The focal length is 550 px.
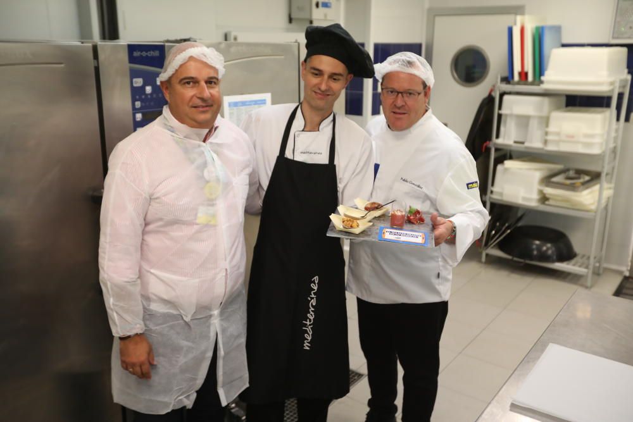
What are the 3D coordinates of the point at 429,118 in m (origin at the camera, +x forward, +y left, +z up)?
(2.04, -0.42, 0.34)

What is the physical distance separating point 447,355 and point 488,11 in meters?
2.82

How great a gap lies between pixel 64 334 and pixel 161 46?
40.7 inches

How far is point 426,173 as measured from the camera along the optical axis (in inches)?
76.9

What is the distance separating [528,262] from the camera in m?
4.10

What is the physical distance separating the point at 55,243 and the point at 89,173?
25 centimetres

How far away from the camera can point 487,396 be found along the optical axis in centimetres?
268

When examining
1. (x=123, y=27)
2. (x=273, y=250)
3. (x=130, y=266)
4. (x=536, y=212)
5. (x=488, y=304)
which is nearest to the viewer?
(x=130, y=266)

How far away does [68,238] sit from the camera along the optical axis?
1757 millimetres

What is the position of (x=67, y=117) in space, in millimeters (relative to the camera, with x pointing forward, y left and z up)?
(1686, 760, 286)

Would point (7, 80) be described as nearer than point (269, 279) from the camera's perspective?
Yes

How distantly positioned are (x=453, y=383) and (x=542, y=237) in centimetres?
175

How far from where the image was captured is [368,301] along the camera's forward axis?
6.98 ft

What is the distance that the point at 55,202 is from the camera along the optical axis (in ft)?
5.58

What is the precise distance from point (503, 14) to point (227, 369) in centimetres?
373

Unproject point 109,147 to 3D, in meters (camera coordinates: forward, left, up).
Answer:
(1.84, 0.69, 0.21)

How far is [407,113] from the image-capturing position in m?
1.97

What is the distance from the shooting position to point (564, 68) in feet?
12.2

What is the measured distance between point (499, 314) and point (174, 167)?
2638 mm

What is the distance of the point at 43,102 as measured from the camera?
1.61 metres

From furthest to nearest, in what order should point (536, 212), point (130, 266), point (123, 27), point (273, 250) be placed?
point (536, 212) → point (123, 27) → point (273, 250) → point (130, 266)

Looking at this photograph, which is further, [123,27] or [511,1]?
[511,1]
